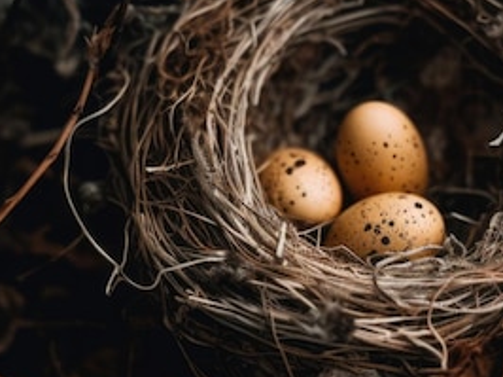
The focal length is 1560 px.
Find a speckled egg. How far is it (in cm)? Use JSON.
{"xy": [388, 226], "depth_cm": 31.9}
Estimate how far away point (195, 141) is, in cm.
31.6
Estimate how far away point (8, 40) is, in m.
0.348
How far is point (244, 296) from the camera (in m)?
0.304
